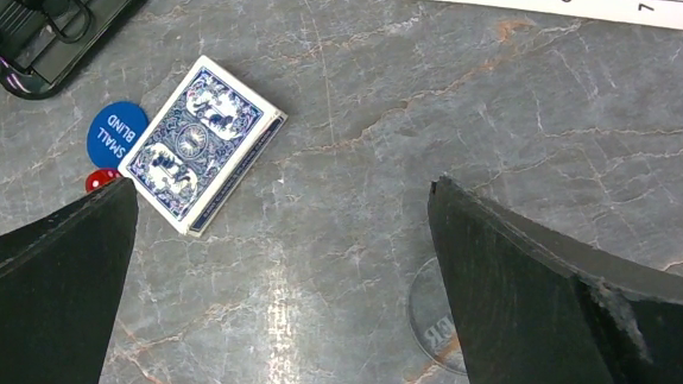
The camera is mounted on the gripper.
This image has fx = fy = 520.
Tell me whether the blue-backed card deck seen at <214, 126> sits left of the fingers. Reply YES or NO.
YES

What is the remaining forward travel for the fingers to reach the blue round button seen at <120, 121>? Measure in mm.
About 141 millimeters

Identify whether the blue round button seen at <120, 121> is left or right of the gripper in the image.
Left

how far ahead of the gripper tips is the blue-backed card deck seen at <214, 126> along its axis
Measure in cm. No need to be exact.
About 11 centimeters

